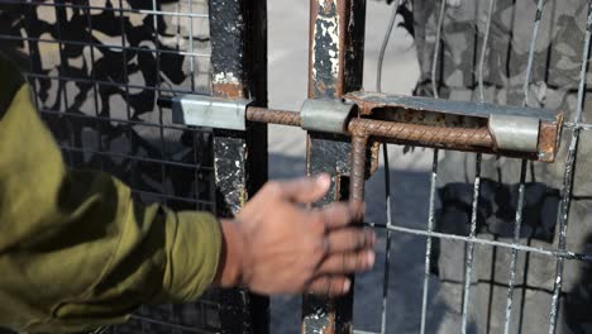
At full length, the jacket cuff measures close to 10 cm.
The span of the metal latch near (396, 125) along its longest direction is 48 cm.
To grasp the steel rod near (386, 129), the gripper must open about 2 cm.
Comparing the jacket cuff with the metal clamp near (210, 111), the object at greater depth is the metal clamp.
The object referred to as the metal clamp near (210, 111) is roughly 10 cm long.
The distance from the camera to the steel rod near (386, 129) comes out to 143 cm.
